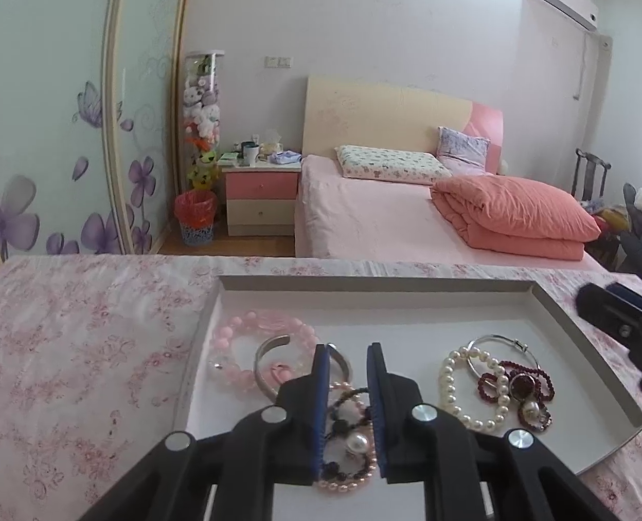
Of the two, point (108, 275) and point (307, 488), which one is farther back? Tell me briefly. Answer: Ranking point (108, 275) and point (307, 488) by depth, the farther comes out as point (108, 275).
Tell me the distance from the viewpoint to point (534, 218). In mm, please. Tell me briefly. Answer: Point (534, 218) has a depth from the camera of 1013mm.
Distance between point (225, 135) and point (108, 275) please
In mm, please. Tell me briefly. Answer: The Euclidean distance from point (225, 135) to point (108, 275) measures 1918mm.
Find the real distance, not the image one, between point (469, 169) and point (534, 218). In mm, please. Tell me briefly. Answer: The real-world distance between point (469, 169) and point (534, 218) is approximately 1023mm.
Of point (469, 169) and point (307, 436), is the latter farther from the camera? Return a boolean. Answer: false
